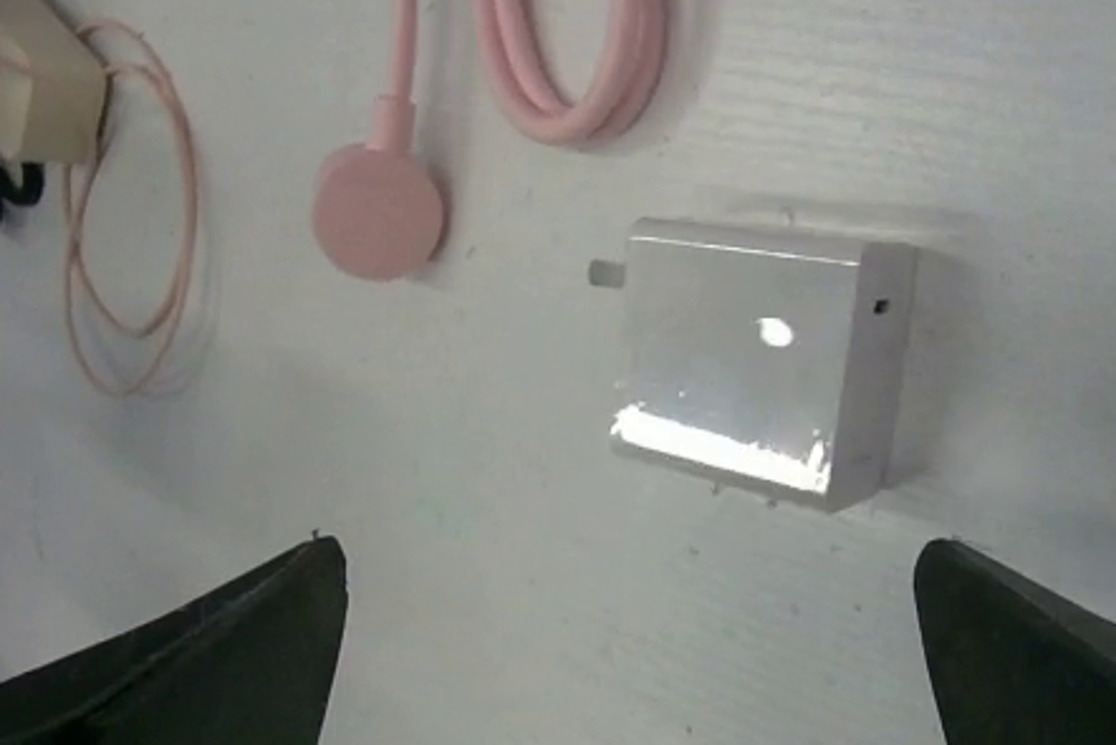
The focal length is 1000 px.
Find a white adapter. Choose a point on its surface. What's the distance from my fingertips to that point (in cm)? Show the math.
Where the fingertips would meet: at (629, 565), depth ~ 14.9 cm
White adapter: at (766, 334), depth ~ 19.9 cm
Forward = object depth - fingertip depth = 19.9 - 14.9 = 5.0 cm
Right of the fingertips ~ 2.7 cm
Down from the fingertips ~ -4.0 cm
Total distance = sqrt(forward**2 + right**2 + down**2) = sqrt(5.0**2 + 2.7**2 + (-4.0)**2) = 6.9 cm
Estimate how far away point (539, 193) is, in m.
0.266
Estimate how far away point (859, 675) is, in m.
0.228
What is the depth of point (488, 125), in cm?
27.4
